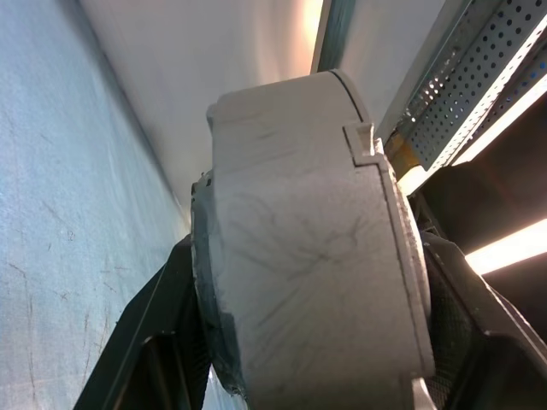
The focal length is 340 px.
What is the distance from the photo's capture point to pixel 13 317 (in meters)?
0.14

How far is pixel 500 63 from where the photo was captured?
0.67 metres

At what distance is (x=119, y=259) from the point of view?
310 millimetres

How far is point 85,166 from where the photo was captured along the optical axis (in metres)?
0.30

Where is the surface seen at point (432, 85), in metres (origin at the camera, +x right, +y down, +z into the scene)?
(0.383, -0.299, 0.804)

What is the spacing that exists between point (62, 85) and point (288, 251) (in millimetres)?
342

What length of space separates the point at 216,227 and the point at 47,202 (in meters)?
0.19

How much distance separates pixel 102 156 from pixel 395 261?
38.2cm

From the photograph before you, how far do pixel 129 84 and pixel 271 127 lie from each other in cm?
66.8

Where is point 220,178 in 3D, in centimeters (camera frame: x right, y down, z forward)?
(-1.1, -0.6, 6.7)

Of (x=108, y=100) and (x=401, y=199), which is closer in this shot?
(x=401, y=199)

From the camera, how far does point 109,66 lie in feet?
1.96

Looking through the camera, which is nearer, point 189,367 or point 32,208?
point 189,367

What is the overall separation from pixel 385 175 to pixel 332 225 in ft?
0.05

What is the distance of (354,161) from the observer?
0.07 meters

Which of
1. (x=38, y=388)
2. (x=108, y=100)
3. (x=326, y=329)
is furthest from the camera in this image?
(x=108, y=100)

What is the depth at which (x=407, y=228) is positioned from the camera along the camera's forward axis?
6.5 cm

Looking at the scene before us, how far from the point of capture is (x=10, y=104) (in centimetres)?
20.1

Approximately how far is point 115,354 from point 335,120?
64 millimetres

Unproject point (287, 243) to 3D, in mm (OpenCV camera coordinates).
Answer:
(3, 7, 63)

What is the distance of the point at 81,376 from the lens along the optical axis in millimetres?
175

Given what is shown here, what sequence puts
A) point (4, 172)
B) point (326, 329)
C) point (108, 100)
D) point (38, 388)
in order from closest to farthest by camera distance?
point (326, 329)
point (38, 388)
point (4, 172)
point (108, 100)

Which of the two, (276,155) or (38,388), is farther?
(38,388)
